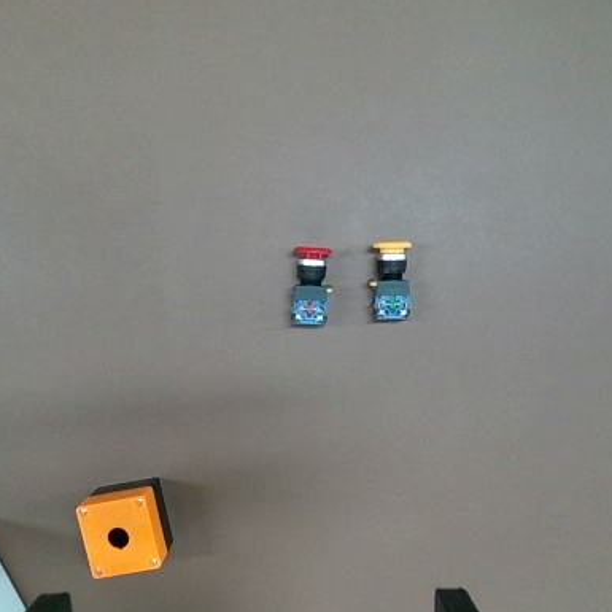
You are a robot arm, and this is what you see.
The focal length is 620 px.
Find the true width of the orange box. A rough figure will do. -> About 8 cm.
